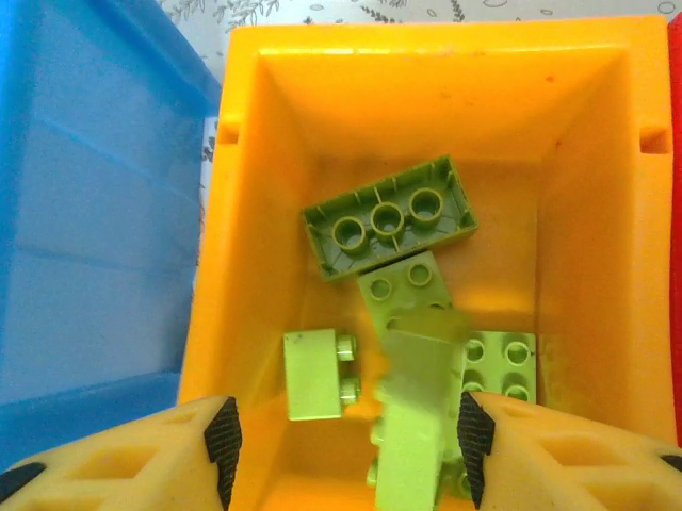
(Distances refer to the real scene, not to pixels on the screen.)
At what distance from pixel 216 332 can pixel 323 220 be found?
7.3 centimetres

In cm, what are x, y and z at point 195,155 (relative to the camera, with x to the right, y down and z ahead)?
(-6.9, -4.6, 19.3)

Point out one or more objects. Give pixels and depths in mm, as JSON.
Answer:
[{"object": "yellow-orange bin", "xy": [256, 214], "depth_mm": 128}, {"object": "blurred green brick", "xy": [415, 415], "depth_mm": 129}]

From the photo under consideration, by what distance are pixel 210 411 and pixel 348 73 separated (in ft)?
0.333

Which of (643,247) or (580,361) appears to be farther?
(580,361)

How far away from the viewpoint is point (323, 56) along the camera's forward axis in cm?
12.0

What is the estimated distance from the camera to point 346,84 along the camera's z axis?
133 millimetres

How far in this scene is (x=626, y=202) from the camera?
0.336ft

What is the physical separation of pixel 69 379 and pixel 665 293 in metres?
0.151

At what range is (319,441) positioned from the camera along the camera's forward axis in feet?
0.571

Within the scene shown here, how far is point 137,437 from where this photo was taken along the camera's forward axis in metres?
0.071

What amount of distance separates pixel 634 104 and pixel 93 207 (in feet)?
0.486

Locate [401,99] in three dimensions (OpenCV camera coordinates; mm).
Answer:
(19, -52, 138)

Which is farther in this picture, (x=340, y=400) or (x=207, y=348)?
(x=340, y=400)

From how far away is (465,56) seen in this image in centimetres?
11.4

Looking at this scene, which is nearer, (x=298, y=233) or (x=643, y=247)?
(x=643, y=247)

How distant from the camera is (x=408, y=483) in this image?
129 millimetres

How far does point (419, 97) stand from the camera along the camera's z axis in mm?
135
